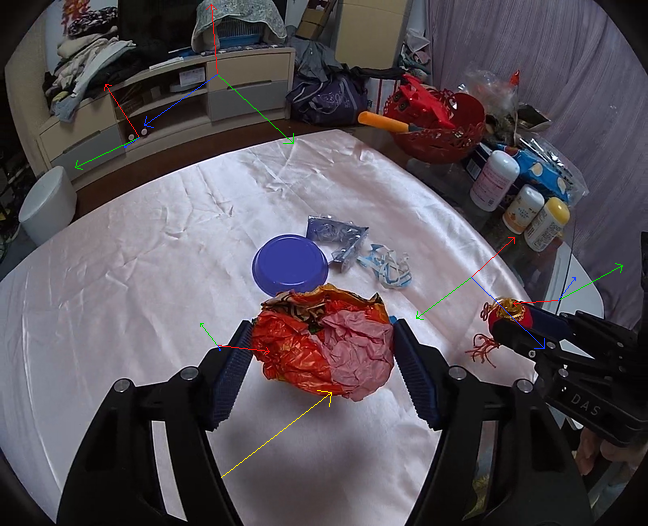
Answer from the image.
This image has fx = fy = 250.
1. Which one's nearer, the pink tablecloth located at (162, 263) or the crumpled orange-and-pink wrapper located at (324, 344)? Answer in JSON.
{"value": "crumpled orange-and-pink wrapper"}
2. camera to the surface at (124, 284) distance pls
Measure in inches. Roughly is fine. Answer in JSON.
{"value_in": 8}
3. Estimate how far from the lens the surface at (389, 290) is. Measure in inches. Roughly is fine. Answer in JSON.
{"value_in": 10}
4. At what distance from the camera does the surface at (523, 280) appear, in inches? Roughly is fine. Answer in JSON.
{"value_in": 12}
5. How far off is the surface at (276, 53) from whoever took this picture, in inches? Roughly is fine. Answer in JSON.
{"value_in": 38}
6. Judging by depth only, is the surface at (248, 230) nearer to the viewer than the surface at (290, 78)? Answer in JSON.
{"value": true}
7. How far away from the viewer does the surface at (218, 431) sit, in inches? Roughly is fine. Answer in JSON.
{"value_in": 6}
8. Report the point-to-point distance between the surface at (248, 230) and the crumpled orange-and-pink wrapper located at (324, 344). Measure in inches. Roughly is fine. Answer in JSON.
{"value_in": 8}
